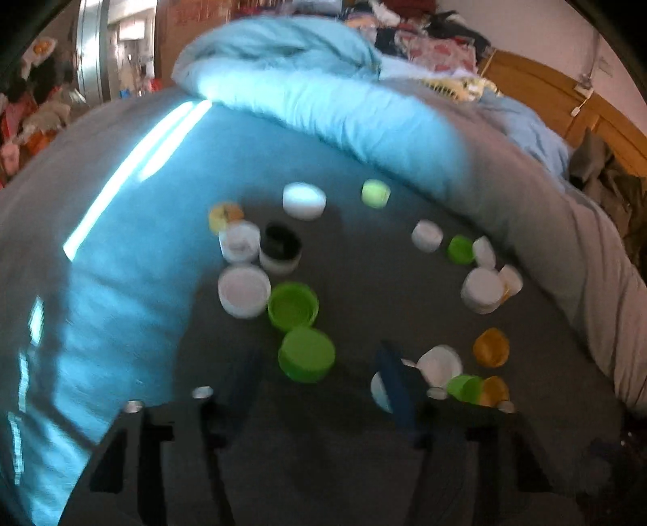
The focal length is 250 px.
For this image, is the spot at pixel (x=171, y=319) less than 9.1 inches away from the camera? yes
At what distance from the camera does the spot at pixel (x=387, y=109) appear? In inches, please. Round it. around 10 inches
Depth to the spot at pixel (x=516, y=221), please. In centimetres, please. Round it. around 20 centimetres
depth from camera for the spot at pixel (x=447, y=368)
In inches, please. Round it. around 5 inches
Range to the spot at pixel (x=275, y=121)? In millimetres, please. around 367 millimetres
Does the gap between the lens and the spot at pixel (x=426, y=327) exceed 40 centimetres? no
